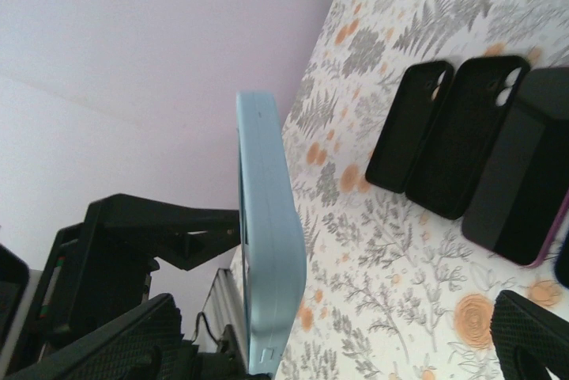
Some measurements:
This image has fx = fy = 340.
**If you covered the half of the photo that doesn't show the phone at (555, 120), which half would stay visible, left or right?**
right

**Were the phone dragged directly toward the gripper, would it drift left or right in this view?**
left

